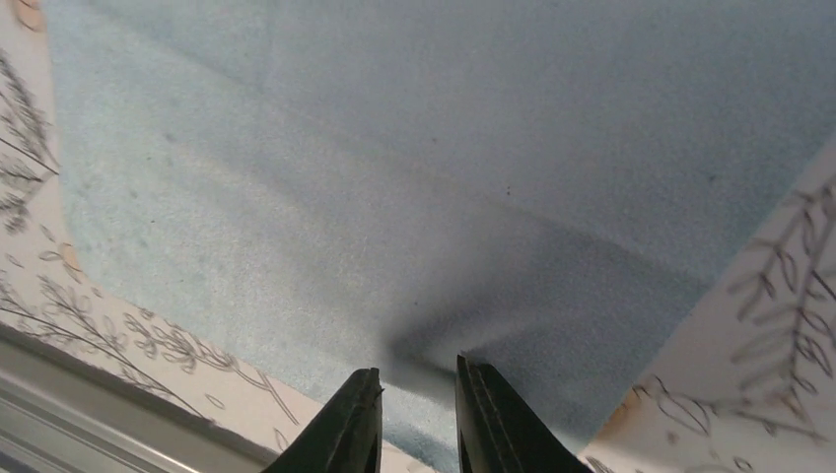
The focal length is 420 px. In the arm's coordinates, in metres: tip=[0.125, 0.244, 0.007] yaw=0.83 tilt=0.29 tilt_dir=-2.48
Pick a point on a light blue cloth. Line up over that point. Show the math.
Light blue cloth: pixel (486, 169)
Spot straight below the gripper: (432, 381)
Offset right in the image: about 0.011 m
Offset up in the image: about 0.050 m
Image right, in the arm's axes = (cos(yaw), sin(yaw)) = (cos(0.83), sin(0.83)) = (0.675, 0.738)
Image up, in the arm's axes = (-sin(yaw), cos(yaw)) = (-0.738, 0.675)
Move = offset right * image right + offset up * image up = 0.011 * (0.675, 0.738) + 0.050 * (-0.738, 0.675) = (-0.029, 0.042) m
New position = tip + move = (0.125, 0.244) + (-0.029, 0.042) = (0.096, 0.286) m
Distance to move = sqrt((-0.029)^2 + 0.042^2) = 0.051 m
Lined up before the move (within 0.02 m)? 0.051 >= 0.02, so no
